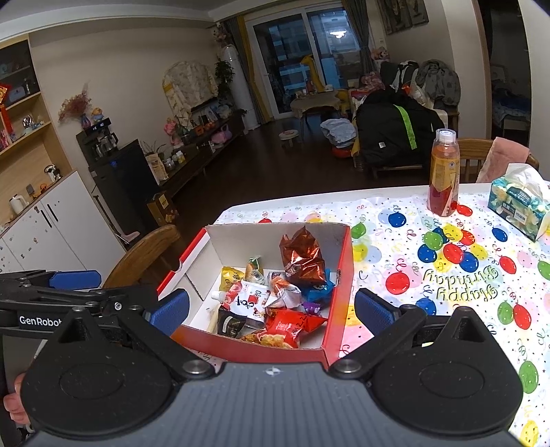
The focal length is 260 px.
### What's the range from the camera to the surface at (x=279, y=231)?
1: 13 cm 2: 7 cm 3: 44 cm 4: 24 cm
3

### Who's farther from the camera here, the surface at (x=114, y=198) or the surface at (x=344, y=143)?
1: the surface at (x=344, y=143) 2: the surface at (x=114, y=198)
1

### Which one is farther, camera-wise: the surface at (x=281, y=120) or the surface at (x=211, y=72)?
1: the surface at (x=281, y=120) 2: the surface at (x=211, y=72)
1

